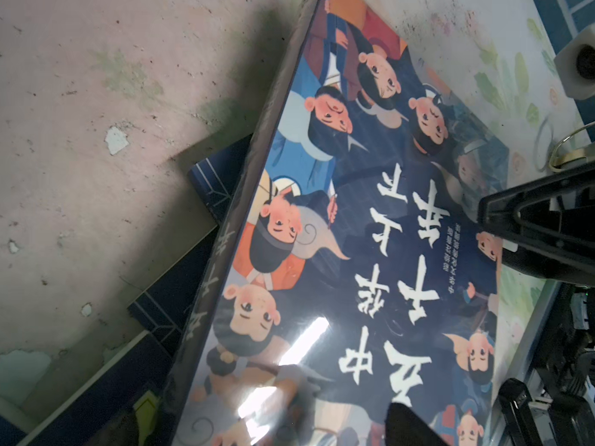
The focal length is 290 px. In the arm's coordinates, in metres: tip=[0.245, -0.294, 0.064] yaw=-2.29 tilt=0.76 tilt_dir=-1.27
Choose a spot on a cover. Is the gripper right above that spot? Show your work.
Cover: at (350, 236)
Spot straight below the gripper: (247, 410)
Error right in the image ≈ 0.053 m
Error up in the image ≈ 0.062 m
Image right, in the arm's axes = (cos(yaw), sin(yaw)) = (cos(-2.29), sin(-2.29)) = (-0.659, -0.752)
Image up, in the arm's axes = (-sin(yaw), cos(yaw)) = (0.752, -0.659)
Move = error right * image right + error up * image up = 0.053 * (-0.659, -0.752) + 0.062 * (0.752, -0.659) = (0.012, -0.081) m
New position = tip + move = (0.245, -0.294) + (0.012, -0.081) = (0.257, -0.375) m
Length of the move = sqrt(0.012^2 + (-0.081)^2) = 0.082 m
Lined up (within 0.02 m)? 0.082 >= 0.02, so no
